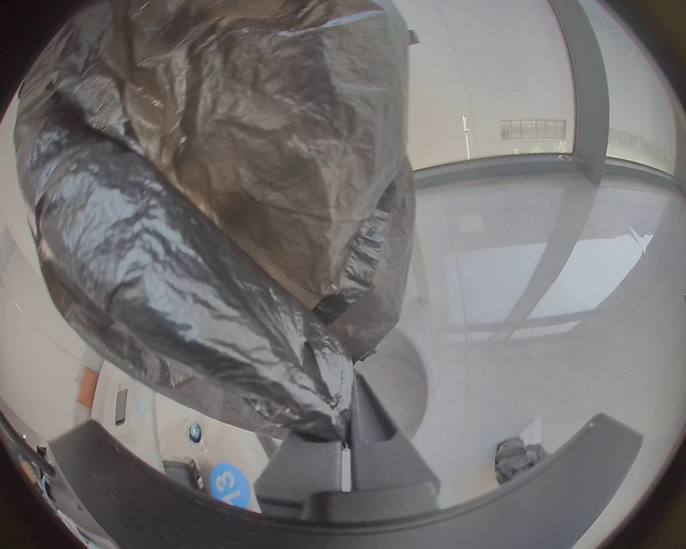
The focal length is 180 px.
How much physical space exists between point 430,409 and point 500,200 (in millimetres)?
750

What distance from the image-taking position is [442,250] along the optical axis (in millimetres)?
558

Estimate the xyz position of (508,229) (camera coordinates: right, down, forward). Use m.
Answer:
(0.550, -0.148, 0.472)

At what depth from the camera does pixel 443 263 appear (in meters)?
0.530

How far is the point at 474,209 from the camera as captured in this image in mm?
583

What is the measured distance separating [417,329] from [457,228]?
39.1 cm

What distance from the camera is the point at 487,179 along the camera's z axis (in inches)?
24.82

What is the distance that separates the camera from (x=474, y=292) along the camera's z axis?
432 millimetres

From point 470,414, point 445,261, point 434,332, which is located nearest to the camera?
point 470,414

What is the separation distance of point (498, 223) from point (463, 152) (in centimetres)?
40.4

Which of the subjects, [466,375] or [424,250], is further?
[424,250]

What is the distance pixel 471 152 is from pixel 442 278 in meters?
0.646

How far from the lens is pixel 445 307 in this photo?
1.473 ft

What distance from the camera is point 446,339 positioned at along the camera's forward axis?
0.402 metres

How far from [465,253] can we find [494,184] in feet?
1.400

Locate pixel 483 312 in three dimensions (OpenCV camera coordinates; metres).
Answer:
(0.356, 0.098, 0.391)

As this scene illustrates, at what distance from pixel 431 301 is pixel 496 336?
0.636ft

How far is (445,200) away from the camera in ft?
2.238

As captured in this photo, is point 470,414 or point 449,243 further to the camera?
point 449,243

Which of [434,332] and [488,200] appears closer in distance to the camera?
[434,332]

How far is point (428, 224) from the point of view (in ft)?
2.128

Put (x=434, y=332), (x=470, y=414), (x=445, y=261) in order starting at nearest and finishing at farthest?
(x=470, y=414) → (x=434, y=332) → (x=445, y=261)

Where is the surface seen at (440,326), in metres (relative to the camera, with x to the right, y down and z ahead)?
(0.250, 0.133, 0.428)
